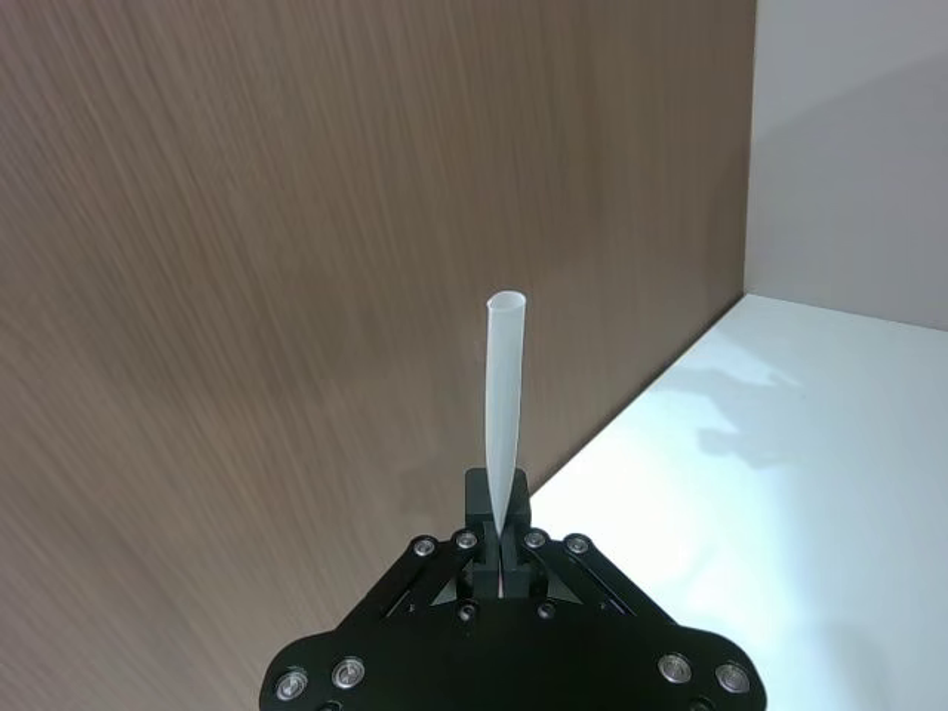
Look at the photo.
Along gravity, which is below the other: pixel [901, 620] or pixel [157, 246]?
pixel [901, 620]
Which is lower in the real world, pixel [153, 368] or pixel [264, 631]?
pixel [264, 631]
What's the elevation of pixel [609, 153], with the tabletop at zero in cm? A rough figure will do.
approx. 26 cm
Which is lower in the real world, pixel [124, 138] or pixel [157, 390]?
pixel [157, 390]
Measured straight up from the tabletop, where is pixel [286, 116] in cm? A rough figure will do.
approx. 36 cm
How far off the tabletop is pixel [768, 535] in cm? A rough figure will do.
approx. 0 cm
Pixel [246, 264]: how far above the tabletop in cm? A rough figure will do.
approx. 30 cm
